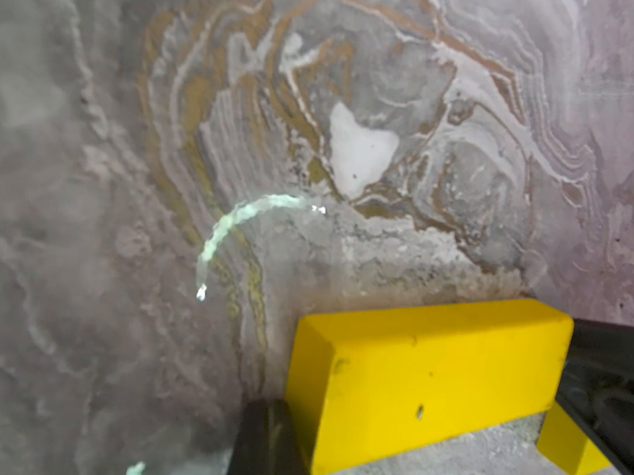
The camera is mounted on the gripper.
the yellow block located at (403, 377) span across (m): 0.033
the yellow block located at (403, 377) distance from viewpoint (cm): 9.3
